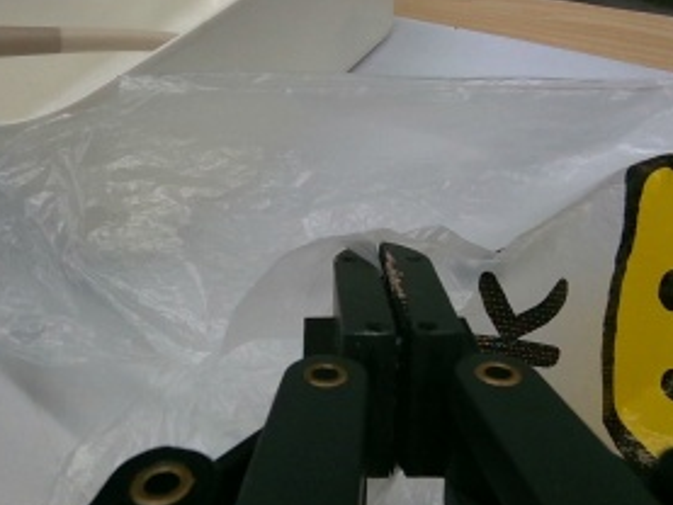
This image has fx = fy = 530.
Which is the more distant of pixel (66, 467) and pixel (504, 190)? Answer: Pixel (504, 190).
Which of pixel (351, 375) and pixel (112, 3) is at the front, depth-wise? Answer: Pixel (351, 375).
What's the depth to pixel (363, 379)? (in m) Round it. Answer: Roughly 0.07m.
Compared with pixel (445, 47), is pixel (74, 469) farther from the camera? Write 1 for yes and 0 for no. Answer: 0
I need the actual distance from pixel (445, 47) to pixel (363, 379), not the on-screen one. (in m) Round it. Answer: Roughly 0.32m.
